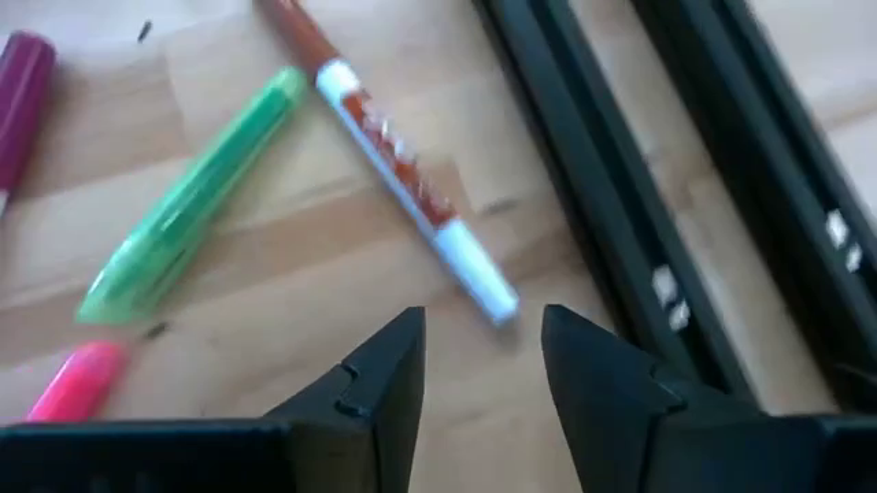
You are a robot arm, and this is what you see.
### Which of the gripper's sides, left or right, faces away from the green marker at column 192, row 206 from the wrist camera's view?
Right

### Would cropping away the right half of this picture keep the green marker at column 192, row 206 in view?
Yes

### If the gripper needs to retreat from the red cap at column 296, row 33, does it go left or right from the camera's viewpoint?
Right

